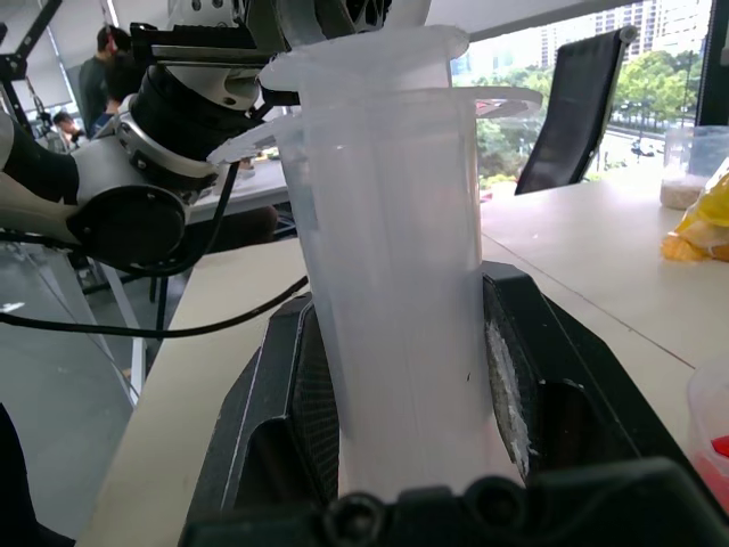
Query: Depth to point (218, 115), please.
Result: 24.7 cm.
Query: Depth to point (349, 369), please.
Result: 8.1 cm.
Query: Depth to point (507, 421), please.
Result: 7.5 cm.
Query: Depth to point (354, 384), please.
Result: 8.2 cm.
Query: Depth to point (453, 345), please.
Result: 8.1 cm.
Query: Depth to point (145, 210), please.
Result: 27.3 cm.
